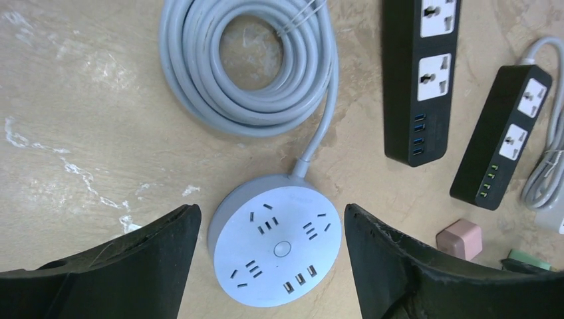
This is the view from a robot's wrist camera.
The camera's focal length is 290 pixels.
Relative to the gripper, how far over to the left or right is the black power strip near (521, 86)? Reply in plain English. Answer: The horizontal offset in the image from the tool tip to the black power strip near (521, 86) is 25.0 centimeters right.
How far is the black power strip near (521, 86) from me, looking through this camera? Reply in plain English. Answer: The z-distance from the camera to the black power strip near (521, 86) is 29.0 centimeters.
